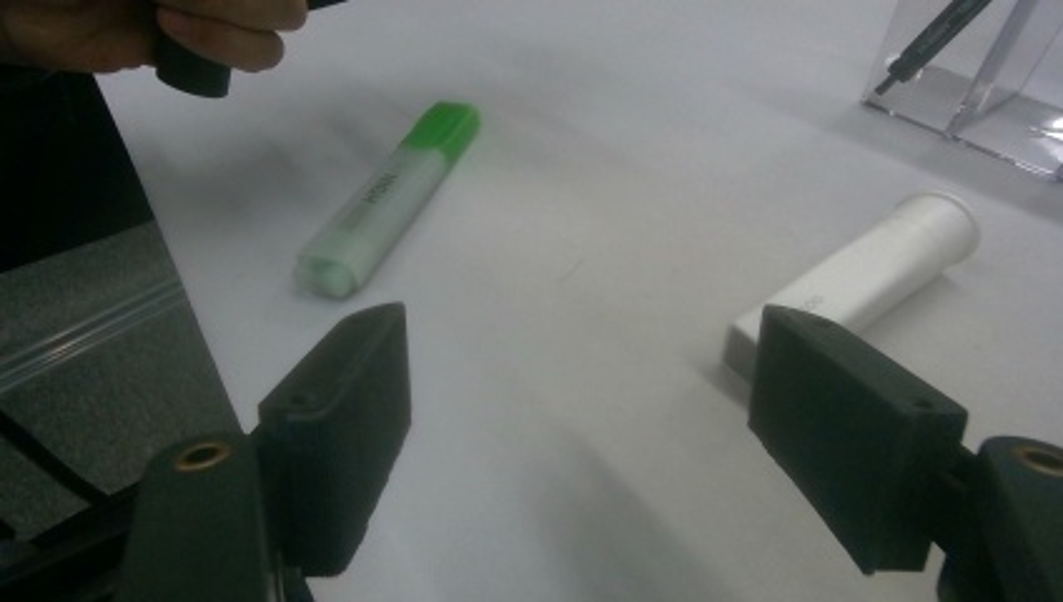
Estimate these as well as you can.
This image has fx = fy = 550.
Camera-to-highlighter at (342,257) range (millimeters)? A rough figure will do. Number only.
188
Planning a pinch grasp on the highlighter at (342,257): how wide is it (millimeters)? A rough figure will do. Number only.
23
